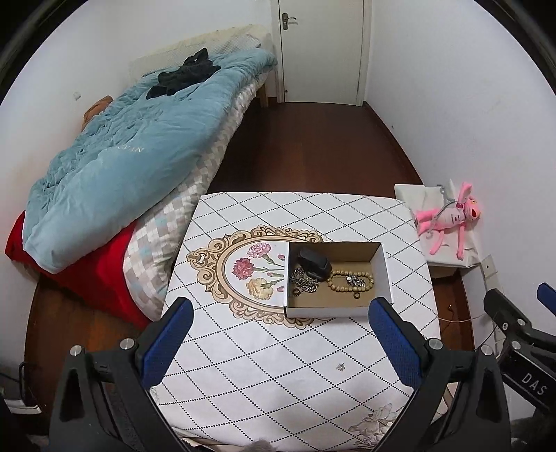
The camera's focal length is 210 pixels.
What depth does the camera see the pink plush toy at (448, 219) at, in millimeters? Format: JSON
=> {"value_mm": 680}
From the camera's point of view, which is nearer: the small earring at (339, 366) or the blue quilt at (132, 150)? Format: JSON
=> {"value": "small earring"}
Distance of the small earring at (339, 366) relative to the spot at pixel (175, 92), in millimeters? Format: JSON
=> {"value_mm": 1548}
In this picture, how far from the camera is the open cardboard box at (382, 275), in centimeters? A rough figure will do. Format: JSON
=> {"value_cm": 34}
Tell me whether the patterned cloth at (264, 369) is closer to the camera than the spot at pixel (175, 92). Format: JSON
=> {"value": true}
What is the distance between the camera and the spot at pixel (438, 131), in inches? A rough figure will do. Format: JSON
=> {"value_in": 31}
